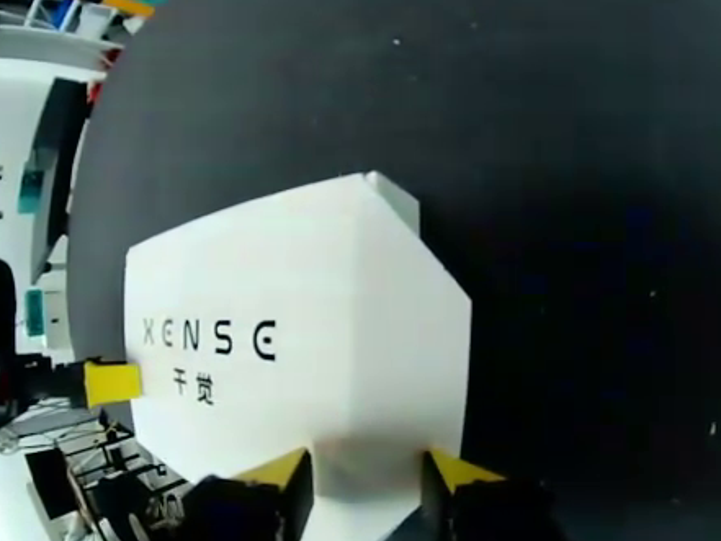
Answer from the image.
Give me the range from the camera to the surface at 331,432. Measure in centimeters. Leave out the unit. 10
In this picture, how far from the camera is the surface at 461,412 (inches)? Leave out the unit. 4
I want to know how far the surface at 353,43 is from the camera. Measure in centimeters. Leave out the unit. 17
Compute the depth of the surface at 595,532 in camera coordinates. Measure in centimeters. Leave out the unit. 9
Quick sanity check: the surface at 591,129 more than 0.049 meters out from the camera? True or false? true
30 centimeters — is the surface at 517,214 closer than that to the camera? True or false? true
